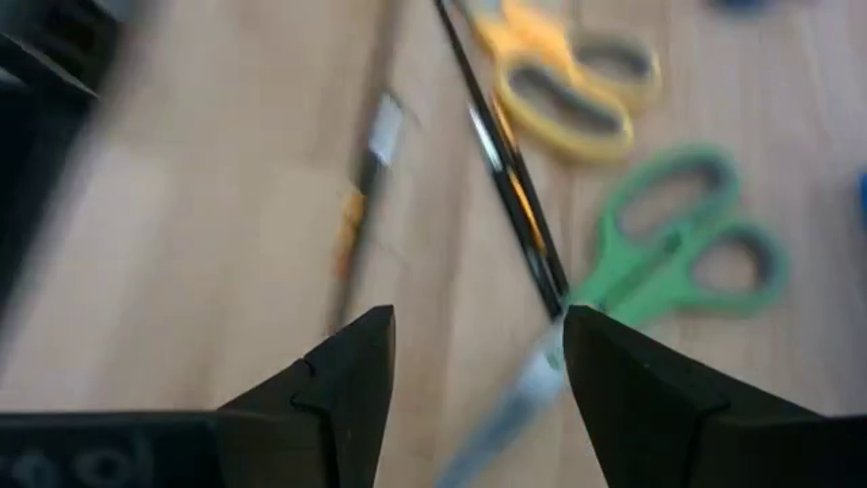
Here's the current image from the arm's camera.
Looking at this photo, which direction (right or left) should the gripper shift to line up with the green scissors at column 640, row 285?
right
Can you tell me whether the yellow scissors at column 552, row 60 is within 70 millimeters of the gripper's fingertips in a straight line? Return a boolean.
false
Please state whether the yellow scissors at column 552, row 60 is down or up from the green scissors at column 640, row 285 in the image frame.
up
